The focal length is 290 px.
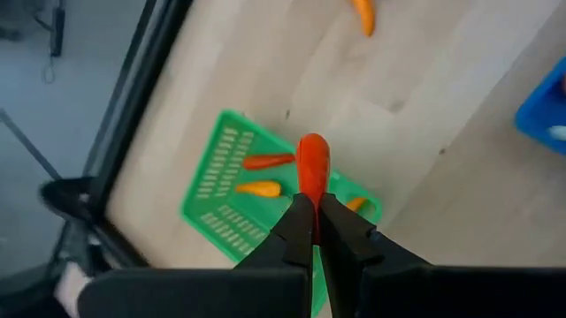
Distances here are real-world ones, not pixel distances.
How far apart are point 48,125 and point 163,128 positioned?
6.371ft

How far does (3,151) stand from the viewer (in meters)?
2.07

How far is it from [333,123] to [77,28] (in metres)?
1.88

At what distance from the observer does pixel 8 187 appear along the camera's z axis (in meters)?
2.09

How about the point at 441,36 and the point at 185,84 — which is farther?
the point at 185,84

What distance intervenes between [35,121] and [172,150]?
82.12 inches

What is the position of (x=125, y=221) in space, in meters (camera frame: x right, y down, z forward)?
(-0.217, 0.080, 0.385)

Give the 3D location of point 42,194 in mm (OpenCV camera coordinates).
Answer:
(-323, 44, 377)

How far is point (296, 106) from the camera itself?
273 mm

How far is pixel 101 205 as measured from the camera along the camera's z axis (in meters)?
0.39

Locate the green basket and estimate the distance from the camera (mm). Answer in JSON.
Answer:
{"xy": [232, 191], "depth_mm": 304}

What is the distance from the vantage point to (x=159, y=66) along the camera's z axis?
0.34m

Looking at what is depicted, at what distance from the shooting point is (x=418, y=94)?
0.23m

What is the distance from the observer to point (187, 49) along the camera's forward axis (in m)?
0.32

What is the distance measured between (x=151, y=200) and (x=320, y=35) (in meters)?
0.28

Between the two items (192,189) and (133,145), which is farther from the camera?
(133,145)

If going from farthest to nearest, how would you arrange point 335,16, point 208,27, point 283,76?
1. point 208,27
2. point 283,76
3. point 335,16

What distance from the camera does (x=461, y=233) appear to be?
22.2cm
